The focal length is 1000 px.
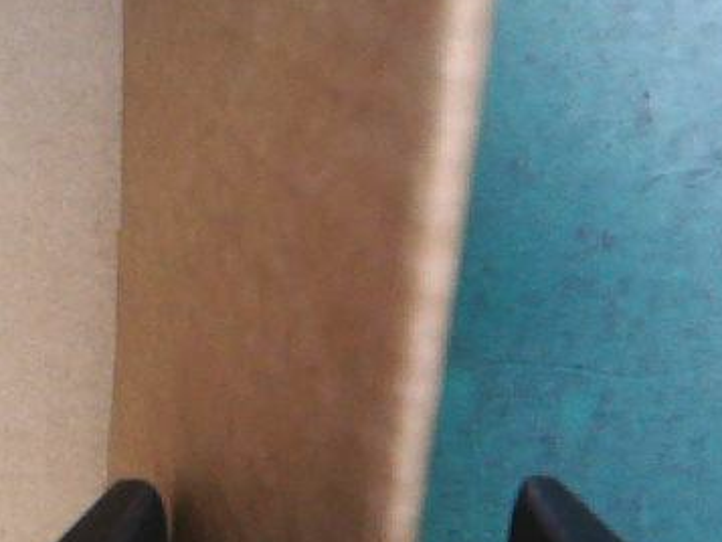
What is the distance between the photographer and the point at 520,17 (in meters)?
0.16

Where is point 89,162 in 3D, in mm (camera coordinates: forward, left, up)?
(173, 47, 19)

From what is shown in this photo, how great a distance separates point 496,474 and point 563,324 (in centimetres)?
3.0

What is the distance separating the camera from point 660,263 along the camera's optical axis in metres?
0.17

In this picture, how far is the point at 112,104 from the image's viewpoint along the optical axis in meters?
0.17

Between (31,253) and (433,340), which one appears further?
(31,253)

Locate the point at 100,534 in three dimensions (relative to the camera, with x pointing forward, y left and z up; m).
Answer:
(0.100, 0.026, -0.027)

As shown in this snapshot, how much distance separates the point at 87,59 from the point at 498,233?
7.5 centimetres

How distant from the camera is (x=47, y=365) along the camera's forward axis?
185mm

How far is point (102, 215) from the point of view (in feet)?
0.57

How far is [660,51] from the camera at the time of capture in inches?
6.21

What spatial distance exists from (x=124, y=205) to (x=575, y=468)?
0.09 metres

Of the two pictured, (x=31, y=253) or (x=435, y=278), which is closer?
(x=435, y=278)

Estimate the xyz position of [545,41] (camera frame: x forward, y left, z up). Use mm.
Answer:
(159, -29, 36)

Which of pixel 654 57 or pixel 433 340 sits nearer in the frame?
pixel 433 340

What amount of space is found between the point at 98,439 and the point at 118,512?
0.281ft

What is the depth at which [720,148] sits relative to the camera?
16.0cm

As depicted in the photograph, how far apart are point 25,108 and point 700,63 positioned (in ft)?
0.36

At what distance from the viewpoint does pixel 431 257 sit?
7.6 cm

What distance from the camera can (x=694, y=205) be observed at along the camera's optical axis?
0.16 metres

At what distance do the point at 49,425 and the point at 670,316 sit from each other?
11.4 cm
